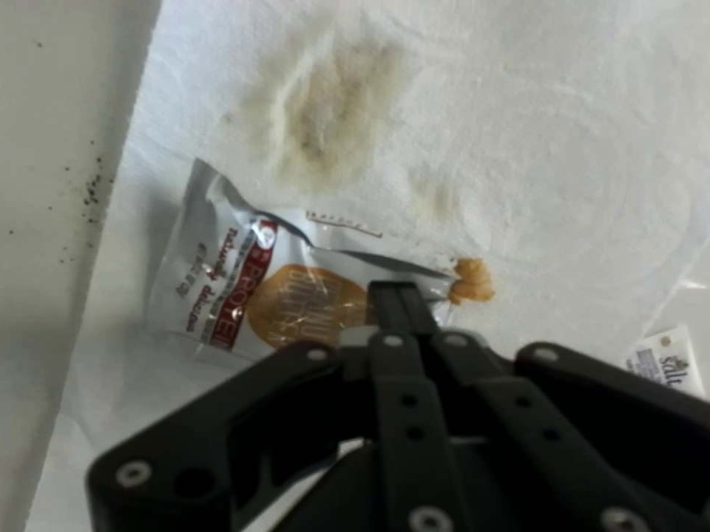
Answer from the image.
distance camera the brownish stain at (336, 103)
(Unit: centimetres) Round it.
17 centimetres

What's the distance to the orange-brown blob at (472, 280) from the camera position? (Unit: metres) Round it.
0.18 metres

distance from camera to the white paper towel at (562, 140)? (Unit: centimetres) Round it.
17 centimetres

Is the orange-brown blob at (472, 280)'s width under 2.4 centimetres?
yes

